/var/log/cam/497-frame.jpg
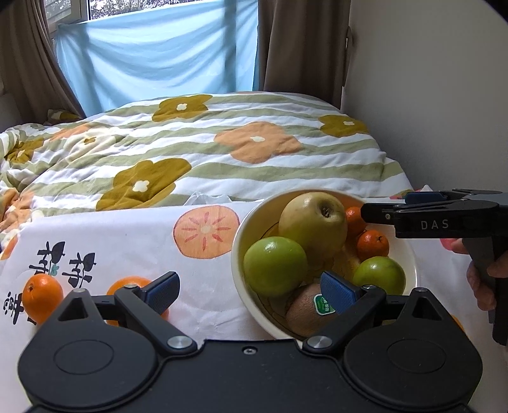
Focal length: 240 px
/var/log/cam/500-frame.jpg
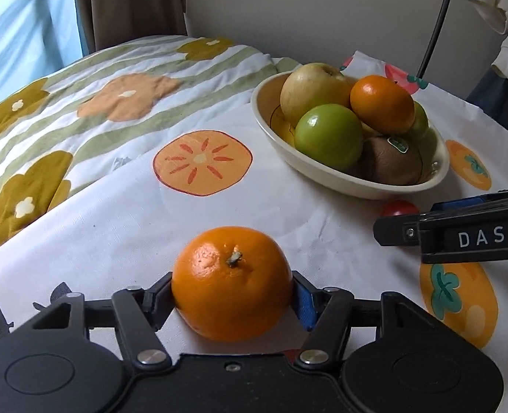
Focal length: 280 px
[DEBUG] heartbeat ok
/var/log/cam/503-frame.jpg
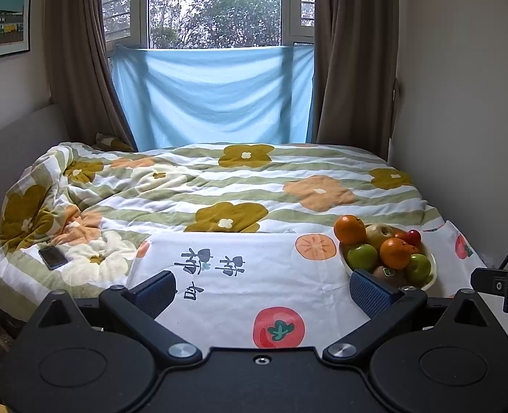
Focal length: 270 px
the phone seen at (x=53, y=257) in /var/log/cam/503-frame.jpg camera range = 0.734 m
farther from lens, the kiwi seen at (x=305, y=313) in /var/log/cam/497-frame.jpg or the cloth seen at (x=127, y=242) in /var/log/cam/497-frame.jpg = the cloth
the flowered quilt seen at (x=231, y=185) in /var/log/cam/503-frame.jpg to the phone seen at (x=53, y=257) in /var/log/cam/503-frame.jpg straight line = 0.771 m
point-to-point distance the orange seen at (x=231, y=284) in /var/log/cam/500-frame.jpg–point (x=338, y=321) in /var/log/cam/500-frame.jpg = 0.047 m
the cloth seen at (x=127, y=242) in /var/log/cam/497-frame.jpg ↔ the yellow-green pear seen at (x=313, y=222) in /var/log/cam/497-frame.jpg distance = 0.218 m
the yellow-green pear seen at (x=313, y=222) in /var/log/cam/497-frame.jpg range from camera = 0.210 m
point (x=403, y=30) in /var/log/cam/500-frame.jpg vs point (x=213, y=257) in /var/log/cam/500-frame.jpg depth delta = 0.501 m
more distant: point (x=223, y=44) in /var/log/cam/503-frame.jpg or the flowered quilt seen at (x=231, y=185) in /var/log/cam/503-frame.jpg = point (x=223, y=44) in /var/log/cam/503-frame.jpg
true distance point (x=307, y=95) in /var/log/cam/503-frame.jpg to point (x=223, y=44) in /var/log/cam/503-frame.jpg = 0.634 m
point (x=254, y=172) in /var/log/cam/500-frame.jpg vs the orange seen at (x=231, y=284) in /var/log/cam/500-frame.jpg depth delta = 0.115 m
